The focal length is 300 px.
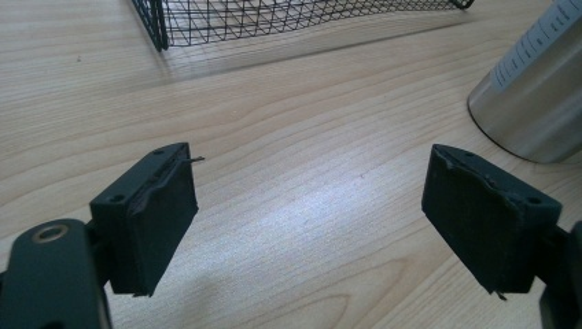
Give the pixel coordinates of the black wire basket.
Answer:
(275, 21)

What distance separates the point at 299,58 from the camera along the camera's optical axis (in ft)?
0.81

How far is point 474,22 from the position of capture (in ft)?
1.14

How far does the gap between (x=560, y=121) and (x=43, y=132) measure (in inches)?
12.65

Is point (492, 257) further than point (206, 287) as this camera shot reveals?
No

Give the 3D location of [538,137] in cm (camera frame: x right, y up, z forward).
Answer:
(17.6, 1.9, 21.0)

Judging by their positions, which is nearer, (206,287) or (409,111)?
(206,287)

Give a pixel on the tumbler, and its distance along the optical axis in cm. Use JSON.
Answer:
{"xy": [536, 96], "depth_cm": 19.9}

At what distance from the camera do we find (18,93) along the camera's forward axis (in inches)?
7.02

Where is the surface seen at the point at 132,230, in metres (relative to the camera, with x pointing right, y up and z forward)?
(-0.036, -0.015, 0.068)

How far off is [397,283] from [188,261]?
106mm

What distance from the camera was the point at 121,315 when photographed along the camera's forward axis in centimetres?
12.5

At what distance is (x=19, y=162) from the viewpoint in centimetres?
15.5

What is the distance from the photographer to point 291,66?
0.24 metres

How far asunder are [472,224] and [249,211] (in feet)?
0.35

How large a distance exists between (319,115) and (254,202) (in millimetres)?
83

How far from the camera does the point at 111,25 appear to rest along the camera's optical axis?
22.9cm

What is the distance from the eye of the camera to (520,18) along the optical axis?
0.38 meters

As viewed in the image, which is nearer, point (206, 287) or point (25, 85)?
point (206, 287)
